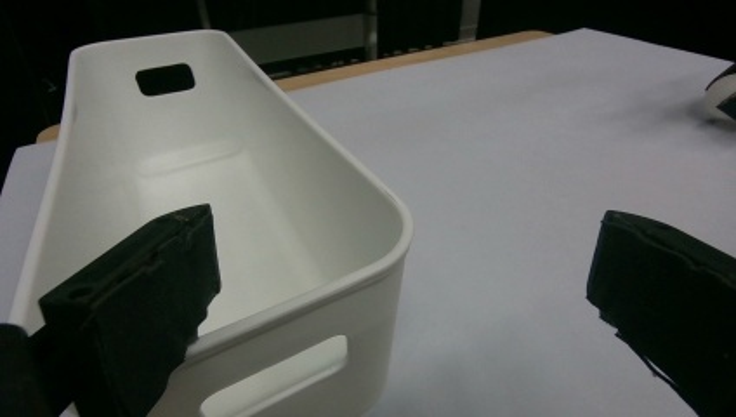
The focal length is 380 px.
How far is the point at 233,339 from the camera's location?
83 mm

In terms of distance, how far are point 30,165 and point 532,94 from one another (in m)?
0.490

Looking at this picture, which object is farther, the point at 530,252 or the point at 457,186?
the point at 457,186

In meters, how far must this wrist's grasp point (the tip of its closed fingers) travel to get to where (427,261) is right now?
0.121

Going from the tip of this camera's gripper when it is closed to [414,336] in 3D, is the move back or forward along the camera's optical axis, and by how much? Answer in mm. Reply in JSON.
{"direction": "forward", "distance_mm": 76}

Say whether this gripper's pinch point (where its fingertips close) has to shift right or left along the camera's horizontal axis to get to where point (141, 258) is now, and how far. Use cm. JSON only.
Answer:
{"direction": "left", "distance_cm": 4.7}

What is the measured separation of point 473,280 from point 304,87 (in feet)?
1.074

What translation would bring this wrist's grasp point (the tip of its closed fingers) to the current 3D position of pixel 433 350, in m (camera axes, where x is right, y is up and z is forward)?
(0.022, -0.061, 0.070)

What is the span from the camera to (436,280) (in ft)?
0.711

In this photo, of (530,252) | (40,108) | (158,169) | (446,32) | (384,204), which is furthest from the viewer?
(446,32)

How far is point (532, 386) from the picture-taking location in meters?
0.168

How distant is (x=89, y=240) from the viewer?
0.142m

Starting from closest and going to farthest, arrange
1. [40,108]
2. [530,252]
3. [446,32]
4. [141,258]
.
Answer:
[141,258]
[530,252]
[40,108]
[446,32]

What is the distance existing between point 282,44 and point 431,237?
1.721m

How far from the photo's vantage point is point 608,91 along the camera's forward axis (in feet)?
1.393

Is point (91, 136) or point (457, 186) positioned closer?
point (91, 136)

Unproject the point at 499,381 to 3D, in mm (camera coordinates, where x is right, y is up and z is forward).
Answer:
(59, -78, 171)

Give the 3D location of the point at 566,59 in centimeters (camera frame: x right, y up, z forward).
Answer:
(27.0, 20.3, 51.0)

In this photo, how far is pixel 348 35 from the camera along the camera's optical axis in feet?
6.025

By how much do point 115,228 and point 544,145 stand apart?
1.070 ft

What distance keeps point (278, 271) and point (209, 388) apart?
133 mm

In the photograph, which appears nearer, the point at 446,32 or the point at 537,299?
the point at 537,299

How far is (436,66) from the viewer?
49.7cm

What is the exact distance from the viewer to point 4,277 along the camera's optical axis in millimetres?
223

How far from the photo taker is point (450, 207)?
268mm

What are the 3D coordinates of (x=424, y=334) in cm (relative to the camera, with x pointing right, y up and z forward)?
(2.8, -6.3, 19.0)

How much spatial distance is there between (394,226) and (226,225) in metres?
0.172
